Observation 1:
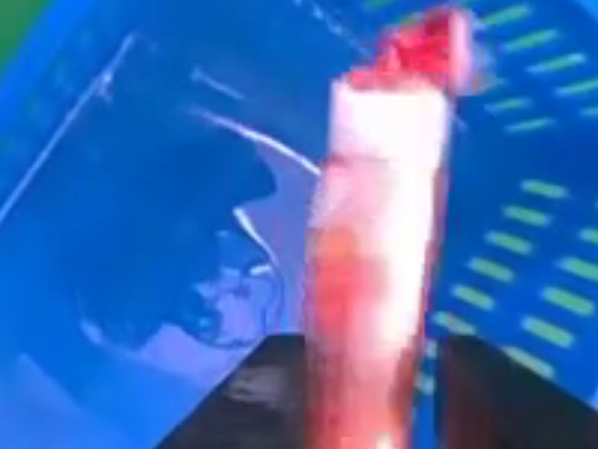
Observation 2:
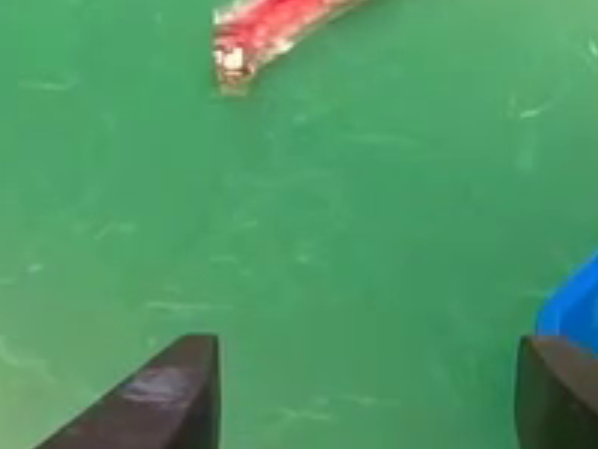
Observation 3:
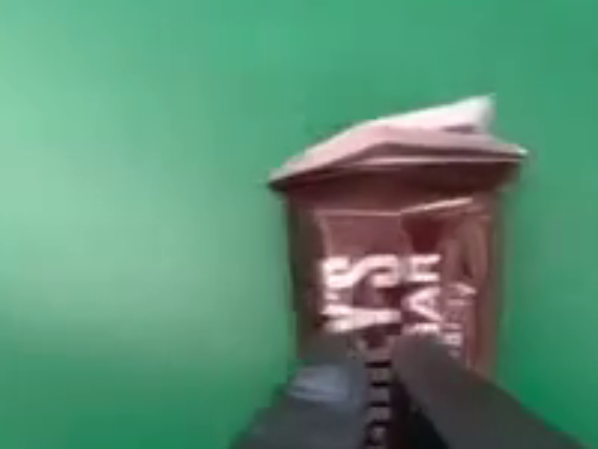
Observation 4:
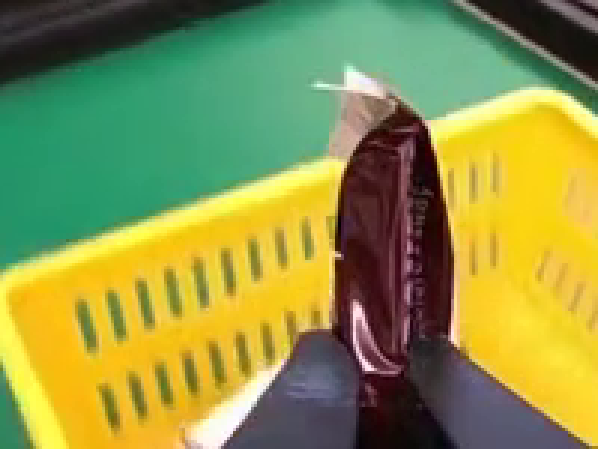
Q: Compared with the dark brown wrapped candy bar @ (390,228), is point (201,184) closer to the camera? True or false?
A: false
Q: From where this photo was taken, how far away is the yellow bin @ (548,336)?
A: 10.4 in
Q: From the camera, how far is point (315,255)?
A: 9.5 in
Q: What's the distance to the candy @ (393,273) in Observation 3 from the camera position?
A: 4.6 in
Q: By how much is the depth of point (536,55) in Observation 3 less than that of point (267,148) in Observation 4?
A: 8.7 in
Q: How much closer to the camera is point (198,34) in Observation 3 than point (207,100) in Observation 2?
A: 6.5 in
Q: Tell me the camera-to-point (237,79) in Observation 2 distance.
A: 11.6 in
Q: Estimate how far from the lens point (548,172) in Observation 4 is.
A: 10.3 in
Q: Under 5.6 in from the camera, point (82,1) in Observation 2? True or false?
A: false
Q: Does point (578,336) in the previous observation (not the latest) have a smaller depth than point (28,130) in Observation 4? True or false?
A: true
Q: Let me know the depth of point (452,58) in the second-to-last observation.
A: 5.0 in
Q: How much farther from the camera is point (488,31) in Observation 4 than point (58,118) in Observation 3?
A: 10.8 in
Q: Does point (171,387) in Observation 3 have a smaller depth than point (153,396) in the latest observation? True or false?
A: true
